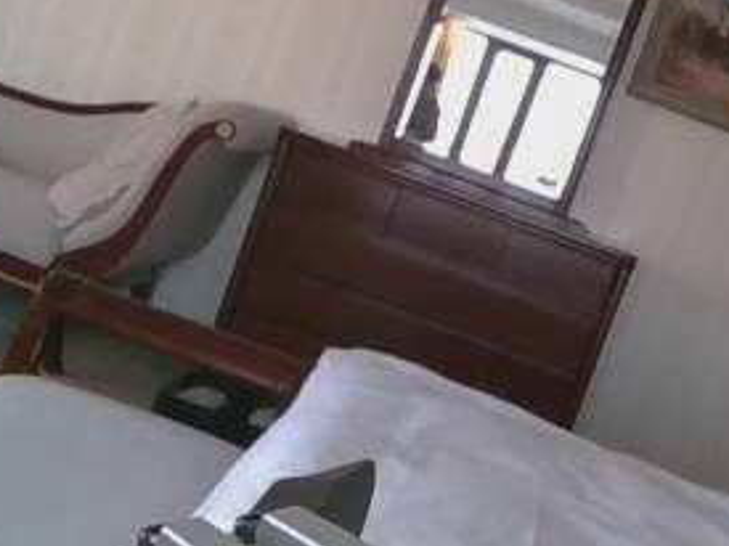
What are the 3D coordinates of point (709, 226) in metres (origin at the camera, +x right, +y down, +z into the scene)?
(1.216, -0.163, 3.563)

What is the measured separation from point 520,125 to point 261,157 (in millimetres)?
882

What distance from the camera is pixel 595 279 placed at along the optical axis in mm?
3191

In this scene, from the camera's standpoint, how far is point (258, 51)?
147.03 inches

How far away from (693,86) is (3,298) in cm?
238.7

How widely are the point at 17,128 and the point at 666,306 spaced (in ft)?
7.543

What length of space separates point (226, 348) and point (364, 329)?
1523 millimetres

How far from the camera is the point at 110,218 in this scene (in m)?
3.092

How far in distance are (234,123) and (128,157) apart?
1.415ft

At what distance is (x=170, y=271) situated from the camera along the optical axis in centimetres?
375.7

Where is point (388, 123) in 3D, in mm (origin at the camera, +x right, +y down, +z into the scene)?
(91, -518, 3654)

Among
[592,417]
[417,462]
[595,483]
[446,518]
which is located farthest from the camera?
[592,417]

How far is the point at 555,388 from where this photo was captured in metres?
3.240

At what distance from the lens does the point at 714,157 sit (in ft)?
11.611

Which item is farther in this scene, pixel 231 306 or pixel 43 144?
pixel 43 144

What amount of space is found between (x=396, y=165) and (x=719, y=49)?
4.059ft

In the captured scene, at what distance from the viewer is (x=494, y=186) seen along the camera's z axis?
11.905 ft

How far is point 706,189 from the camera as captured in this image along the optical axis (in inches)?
139.86

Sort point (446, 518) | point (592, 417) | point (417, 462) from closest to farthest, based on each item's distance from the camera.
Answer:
point (446, 518) < point (417, 462) < point (592, 417)

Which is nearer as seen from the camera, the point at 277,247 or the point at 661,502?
the point at 661,502

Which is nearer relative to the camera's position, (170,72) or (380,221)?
(380,221)

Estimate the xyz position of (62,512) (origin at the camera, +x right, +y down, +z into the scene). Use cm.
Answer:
(-34.9, 28.4, 133.1)

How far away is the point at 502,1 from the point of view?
3.562m
